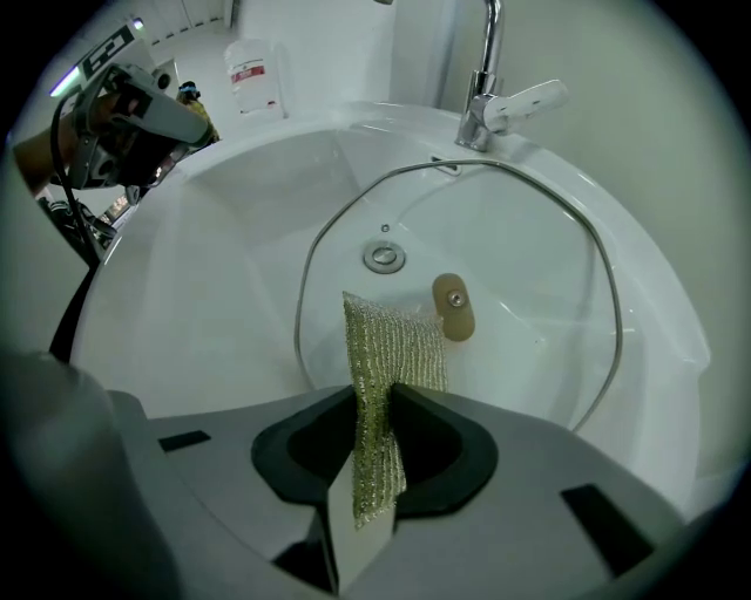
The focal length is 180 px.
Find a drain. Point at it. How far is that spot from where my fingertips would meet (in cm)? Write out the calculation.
Where the fingertips would meet: pixel (365, 380), depth ≈ 10.7 cm
Drain: pixel (381, 257), depth ≈ 26.2 cm
Ahead = object depth − fingertip depth = 26.2 − 10.7 = 15.5 cm
Right of the fingertips ≈ 1.5 cm
Down from the fingertips ≈ -11.4 cm
Total distance = √(ahead² + right² + down²) = √(15.5² + 1.5² + (-11.4)²) = 19.3 cm
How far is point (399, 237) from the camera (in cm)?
28.2
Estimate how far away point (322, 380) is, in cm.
16.9
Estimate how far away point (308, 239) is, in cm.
27.6
